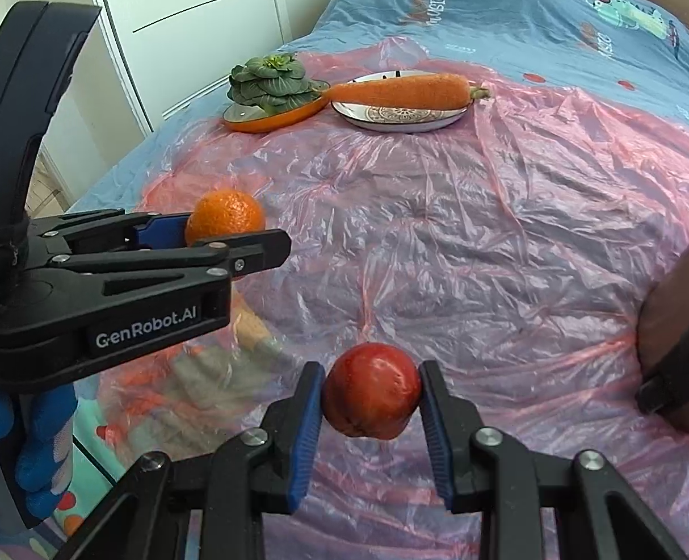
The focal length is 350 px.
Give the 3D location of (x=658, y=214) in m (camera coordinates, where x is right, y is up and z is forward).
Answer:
(0.262, 0.056, 0.201)

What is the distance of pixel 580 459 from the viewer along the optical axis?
2.39 inches

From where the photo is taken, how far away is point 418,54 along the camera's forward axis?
502 millimetres

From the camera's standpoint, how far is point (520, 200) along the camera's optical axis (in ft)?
0.83

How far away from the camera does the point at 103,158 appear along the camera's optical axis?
3.762 ft

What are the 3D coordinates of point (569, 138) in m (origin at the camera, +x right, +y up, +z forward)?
(0.253, 0.162, 0.313)

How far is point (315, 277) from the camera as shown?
25.5cm

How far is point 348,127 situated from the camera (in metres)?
0.39

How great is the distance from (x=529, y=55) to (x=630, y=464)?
76.4cm

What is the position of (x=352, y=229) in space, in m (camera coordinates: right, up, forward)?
(0.006, 0.041, 0.278)

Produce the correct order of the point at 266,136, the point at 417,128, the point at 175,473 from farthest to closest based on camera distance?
the point at 266,136, the point at 417,128, the point at 175,473

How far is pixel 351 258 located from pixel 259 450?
0.642 feet

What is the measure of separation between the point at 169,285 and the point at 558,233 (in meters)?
0.26

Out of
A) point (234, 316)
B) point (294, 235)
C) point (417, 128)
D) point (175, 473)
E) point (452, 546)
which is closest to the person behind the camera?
point (175, 473)

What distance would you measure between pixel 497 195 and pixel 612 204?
10.7cm

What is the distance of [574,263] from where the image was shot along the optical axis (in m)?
0.21

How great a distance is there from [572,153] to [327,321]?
0.30 m

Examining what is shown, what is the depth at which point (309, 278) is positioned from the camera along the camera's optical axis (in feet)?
0.84

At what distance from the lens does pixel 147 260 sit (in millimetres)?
104

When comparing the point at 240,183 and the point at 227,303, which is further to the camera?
the point at 240,183

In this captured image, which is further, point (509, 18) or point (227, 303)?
point (509, 18)

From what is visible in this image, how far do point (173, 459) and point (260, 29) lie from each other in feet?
4.57

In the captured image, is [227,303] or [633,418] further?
[633,418]
